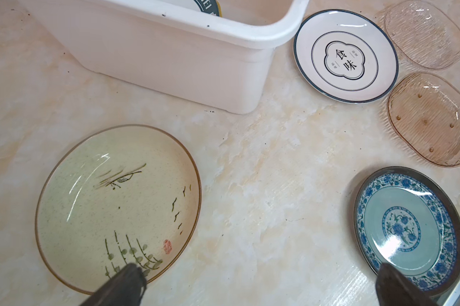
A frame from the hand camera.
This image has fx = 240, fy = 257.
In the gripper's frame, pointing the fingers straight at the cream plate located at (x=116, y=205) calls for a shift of 17.2 centimeters left and 11.7 centimeters down.
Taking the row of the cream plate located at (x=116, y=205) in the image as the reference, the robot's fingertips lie below it.
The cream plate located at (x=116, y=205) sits 26.9 centimeters from the gripper's fingertips.
